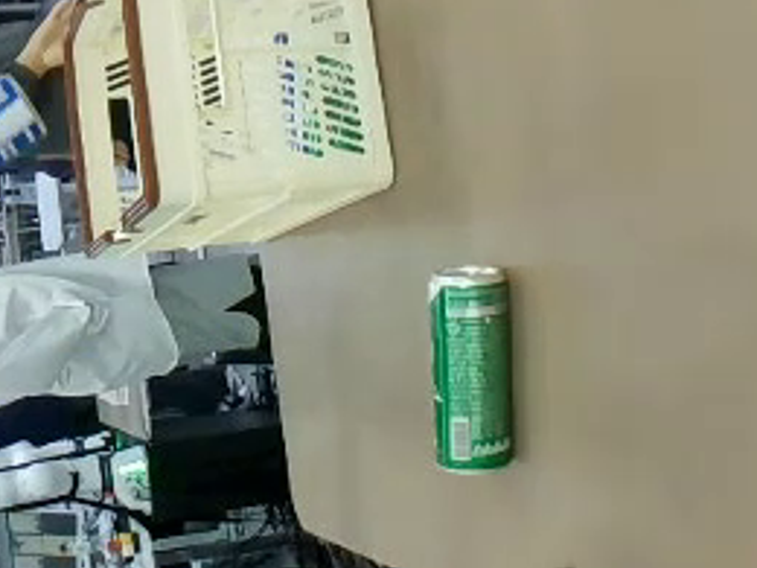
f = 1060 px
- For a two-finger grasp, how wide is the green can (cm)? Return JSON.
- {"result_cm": 4.9}
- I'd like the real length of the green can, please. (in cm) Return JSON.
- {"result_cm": 13.1}
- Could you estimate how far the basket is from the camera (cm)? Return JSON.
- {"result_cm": 78.9}
